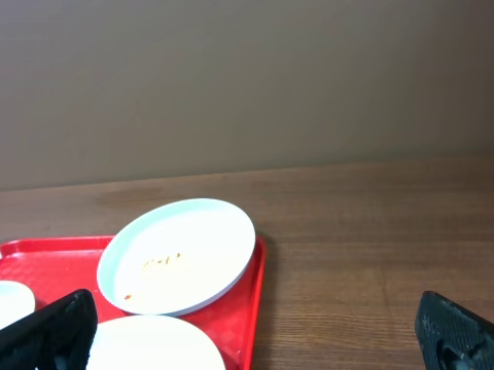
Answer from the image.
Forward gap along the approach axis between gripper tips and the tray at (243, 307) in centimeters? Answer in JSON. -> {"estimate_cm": 17.7}
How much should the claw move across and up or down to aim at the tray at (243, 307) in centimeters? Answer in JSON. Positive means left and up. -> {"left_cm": 1.4, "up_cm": -17.8}
